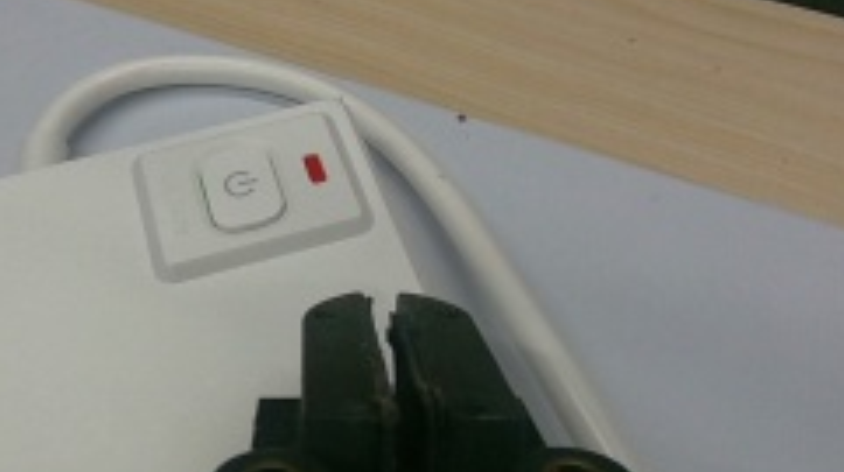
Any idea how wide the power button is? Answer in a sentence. The span of the power button from edge to edge is 0.5 in.
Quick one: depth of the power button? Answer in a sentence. Along the camera's viewing axis, the power button is 5.4 in out.
